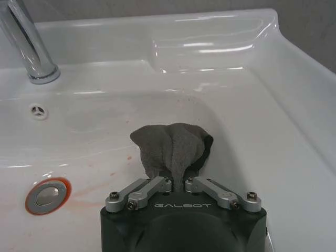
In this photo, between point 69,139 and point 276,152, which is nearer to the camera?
point 276,152

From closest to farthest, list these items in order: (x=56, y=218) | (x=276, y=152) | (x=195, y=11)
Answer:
(x=276, y=152), (x=56, y=218), (x=195, y=11)

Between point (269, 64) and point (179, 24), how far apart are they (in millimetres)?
162

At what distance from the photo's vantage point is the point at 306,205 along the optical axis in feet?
0.59

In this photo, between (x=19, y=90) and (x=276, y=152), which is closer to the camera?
(x=276, y=152)

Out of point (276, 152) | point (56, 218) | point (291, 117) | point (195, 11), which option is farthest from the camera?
point (195, 11)

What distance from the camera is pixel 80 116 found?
1.068 ft

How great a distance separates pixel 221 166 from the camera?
0.22m

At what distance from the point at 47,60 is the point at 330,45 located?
1.753 ft

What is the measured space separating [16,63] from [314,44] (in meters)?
0.57

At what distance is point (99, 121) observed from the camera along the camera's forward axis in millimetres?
332

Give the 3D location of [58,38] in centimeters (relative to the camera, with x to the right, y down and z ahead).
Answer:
(-18.0, -14.9, 34.4)

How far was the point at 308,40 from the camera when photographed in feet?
1.33

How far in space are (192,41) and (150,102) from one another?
0.13m

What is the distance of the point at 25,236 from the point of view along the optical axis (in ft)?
0.95

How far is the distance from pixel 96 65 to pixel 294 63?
0.32m

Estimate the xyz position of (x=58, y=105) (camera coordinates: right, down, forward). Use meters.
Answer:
(-0.165, -0.034, 0.316)

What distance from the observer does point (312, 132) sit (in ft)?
0.77

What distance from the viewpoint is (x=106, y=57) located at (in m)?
0.36

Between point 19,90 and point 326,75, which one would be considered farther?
point 19,90

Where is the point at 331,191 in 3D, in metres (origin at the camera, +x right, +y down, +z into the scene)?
(0.152, 0.059, 0.185)

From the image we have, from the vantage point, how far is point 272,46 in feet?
1.10

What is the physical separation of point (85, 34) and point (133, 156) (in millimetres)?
222
